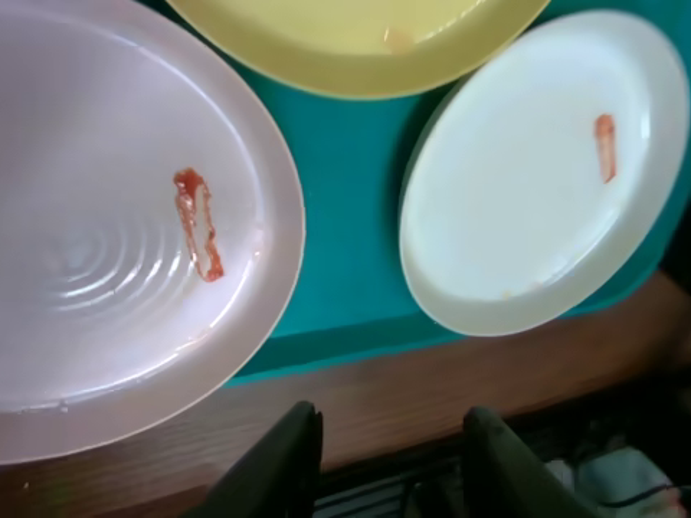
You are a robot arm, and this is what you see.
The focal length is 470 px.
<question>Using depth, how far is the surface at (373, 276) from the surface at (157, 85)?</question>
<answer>14.0cm</answer>
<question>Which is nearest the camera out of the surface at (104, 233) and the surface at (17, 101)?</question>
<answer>the surface at (17, 101)</answer>
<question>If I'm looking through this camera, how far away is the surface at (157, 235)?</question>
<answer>20.1cm</answer>
